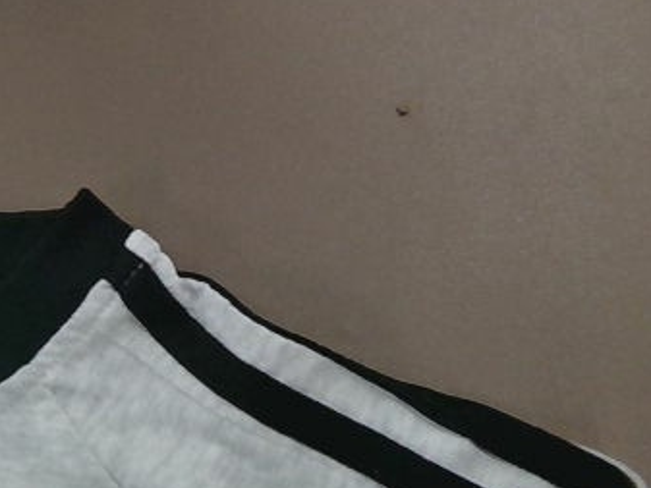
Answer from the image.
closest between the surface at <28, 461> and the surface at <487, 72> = the surface at <28, 461>
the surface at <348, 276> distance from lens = 9.9 inches
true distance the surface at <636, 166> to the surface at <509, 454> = 3.5 inches
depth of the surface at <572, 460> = 9.4 inches
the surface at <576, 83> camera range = 10.6 inches
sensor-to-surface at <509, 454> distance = 9.3 inches
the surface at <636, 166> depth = 10.4 inches
